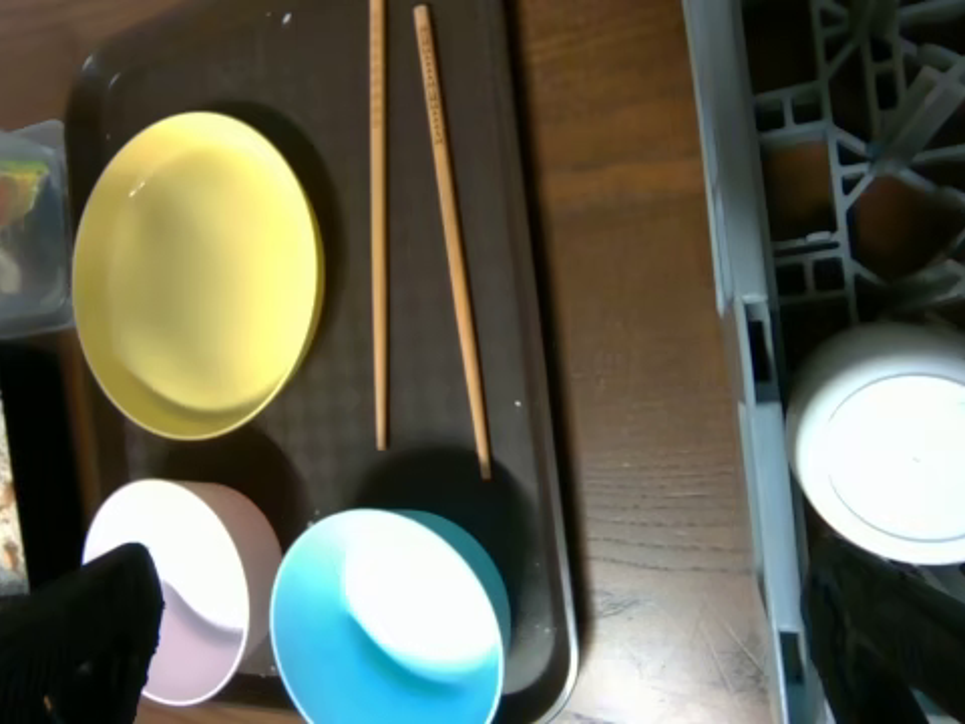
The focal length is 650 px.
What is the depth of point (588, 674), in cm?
30.4
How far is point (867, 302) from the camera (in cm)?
24.6
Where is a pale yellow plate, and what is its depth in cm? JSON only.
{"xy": [200, 250], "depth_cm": 38.4}
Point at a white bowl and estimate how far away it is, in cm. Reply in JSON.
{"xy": [204, 531], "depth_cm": 37.3}
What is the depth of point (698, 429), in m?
0.284
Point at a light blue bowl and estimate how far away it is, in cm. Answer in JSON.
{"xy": [391, 604], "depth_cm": 34.2}
